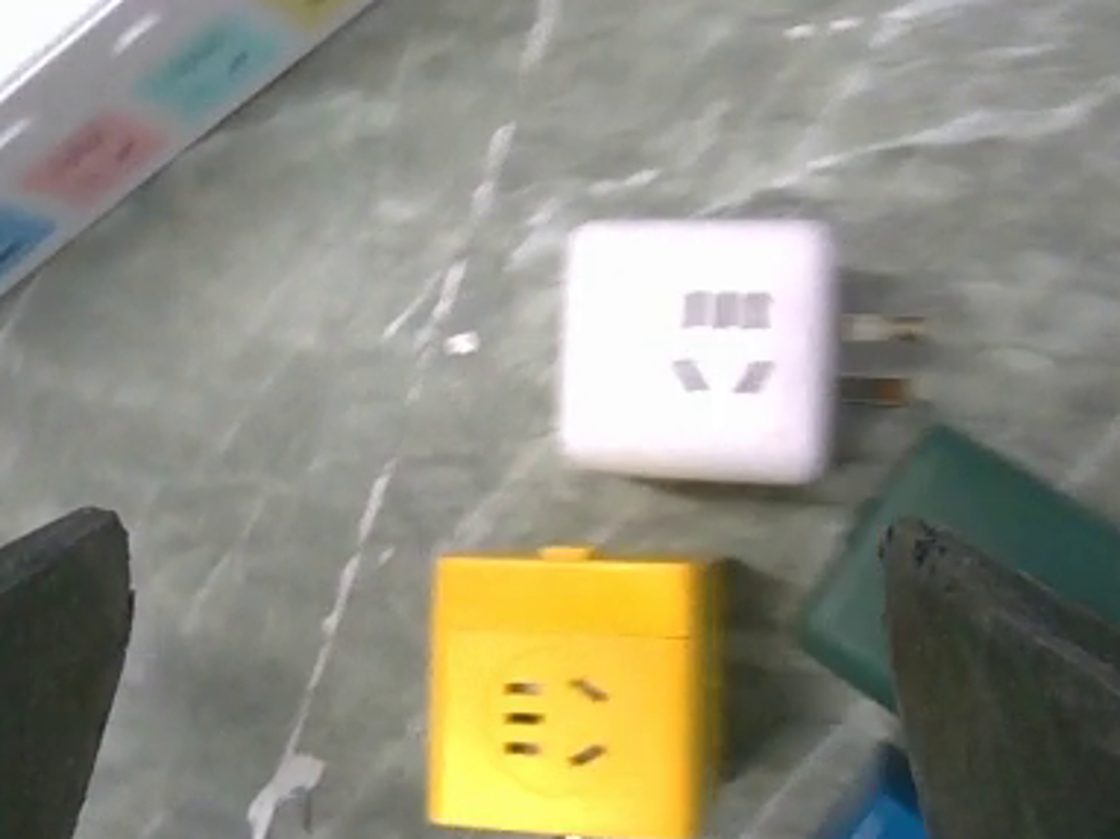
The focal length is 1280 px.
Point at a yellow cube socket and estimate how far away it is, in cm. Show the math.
Location: (573, 632)
Edges: (570, 834), (580, 550)
Apparent span = √((580 - 570)² + (834 - 550)²) = 284 px
Physical span ≈ 6.0 cm
Depth = focal length × physical span / apparent span = 1280 × 6.0 / 284 = 27.0 cm
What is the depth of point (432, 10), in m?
0.360
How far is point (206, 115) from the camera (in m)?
0.365
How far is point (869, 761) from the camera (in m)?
0.309
